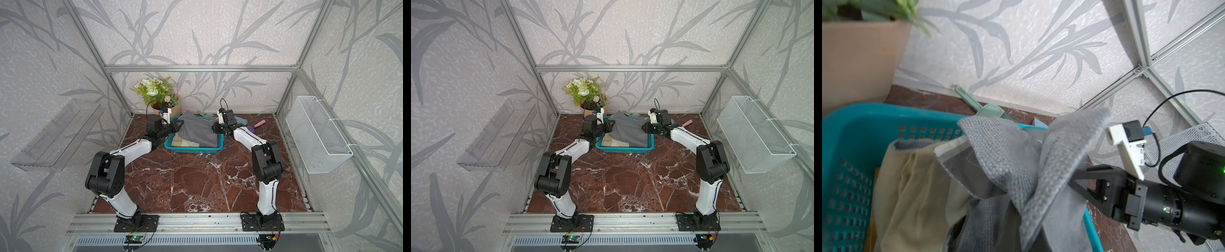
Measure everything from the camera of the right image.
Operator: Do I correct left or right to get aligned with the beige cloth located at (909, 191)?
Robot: left
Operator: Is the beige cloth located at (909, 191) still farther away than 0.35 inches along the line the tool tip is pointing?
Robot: yes
